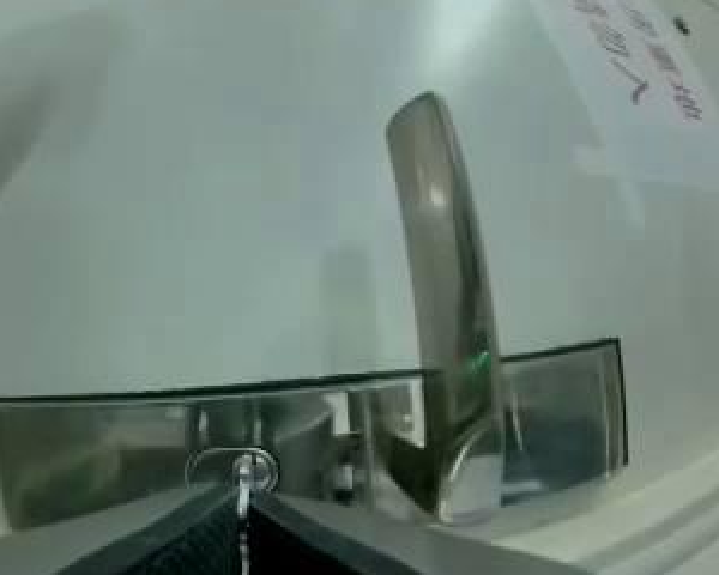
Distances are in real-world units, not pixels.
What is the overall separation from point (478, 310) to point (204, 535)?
9.0 cm

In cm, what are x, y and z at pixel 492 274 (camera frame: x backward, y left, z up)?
(-18.7, -6.7, 0.7)

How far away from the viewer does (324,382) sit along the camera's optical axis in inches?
6.13

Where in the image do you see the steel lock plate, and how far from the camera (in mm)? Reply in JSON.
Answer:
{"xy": [85, 451], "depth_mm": 119}

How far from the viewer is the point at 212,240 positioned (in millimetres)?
160

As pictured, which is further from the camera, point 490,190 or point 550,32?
point 550,32

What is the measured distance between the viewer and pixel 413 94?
0.204m

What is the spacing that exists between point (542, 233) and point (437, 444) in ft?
0.474

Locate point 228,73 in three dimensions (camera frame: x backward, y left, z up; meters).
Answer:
(-0.185, 0.069, 0.127)

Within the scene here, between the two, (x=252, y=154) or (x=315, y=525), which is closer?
(x=315, y=525)

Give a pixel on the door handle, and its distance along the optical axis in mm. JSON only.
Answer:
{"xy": [449, 267], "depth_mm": 106}

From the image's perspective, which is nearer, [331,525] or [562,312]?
[331,525]

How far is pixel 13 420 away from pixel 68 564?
13.8 centimetres

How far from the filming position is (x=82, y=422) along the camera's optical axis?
0.122 meters

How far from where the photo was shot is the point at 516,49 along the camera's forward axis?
0.235 metres

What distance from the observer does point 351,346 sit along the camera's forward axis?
16.3 cm

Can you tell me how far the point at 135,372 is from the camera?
0.138 meters

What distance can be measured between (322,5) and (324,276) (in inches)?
7.43

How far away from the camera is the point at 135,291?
147 millimetres
